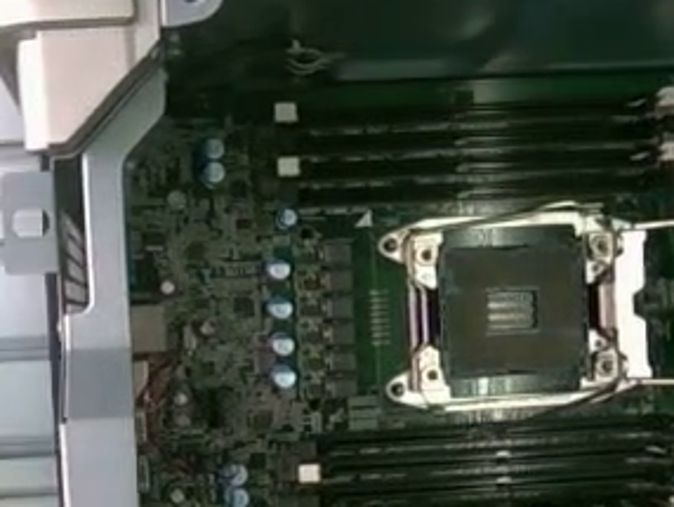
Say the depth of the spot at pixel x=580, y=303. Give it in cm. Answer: Depth: 38.4 centimeters.
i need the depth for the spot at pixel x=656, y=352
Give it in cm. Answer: It's 38.7 centimeters away.
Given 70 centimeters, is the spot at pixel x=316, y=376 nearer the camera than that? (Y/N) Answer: Y
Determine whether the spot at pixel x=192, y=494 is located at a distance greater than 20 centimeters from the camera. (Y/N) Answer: Y
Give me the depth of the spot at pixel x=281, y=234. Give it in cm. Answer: It's about 36.4 centimeters away.
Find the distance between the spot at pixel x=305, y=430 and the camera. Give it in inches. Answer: It's about 14.2 inches away.
